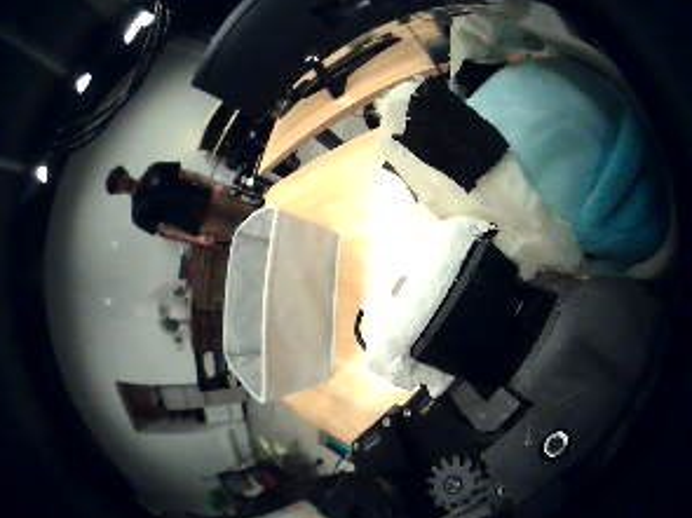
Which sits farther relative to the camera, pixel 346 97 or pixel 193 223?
pixel 193 223

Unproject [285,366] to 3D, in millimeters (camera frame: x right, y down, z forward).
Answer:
(-101, 177, 256)

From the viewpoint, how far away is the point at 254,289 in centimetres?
44.4

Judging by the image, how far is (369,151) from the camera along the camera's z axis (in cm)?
38.1

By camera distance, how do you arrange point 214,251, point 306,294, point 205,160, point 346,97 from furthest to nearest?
point 205,160
point 214,251
point 346,97
point 306,294

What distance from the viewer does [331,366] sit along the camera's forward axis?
0.34 m

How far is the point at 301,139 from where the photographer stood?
49.7cm

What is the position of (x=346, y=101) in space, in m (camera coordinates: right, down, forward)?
(-0.003, -0.430, 0.381)

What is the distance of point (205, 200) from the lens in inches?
44.04

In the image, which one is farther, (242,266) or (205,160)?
(205,160)

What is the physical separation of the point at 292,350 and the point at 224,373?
2.58 meters

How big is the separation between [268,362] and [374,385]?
7.37 inches

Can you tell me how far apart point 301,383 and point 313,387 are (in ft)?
0.40

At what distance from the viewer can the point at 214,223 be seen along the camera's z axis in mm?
1199

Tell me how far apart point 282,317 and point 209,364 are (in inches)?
98.32

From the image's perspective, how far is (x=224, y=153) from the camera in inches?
83.11

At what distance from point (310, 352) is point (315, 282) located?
0.429 ft

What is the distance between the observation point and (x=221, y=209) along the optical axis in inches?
48.08

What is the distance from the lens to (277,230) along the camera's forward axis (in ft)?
0.89

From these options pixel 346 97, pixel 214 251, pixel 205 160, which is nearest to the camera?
pixel 346 97

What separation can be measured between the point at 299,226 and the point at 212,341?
2.43m

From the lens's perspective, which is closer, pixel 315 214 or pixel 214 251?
pixel 315 214

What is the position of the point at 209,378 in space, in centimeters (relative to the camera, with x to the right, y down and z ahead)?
(-182.9, 160.7, 169.9)
